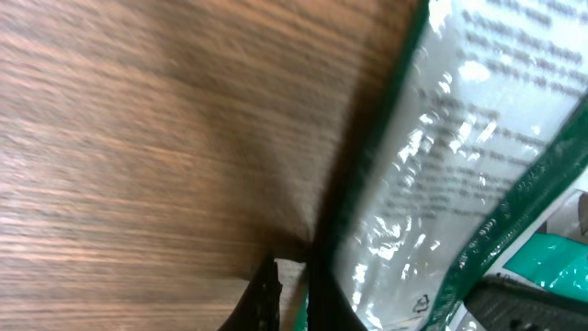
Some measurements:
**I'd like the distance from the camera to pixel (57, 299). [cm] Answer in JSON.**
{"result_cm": 7.9}

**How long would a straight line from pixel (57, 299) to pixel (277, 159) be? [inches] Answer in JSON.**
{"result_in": 2.7}

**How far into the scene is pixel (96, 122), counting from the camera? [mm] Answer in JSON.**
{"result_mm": 64}

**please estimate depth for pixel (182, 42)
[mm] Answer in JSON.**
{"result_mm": 63}

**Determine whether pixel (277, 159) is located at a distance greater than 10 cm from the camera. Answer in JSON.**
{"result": false}

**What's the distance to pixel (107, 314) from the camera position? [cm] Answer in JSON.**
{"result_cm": 8.6}

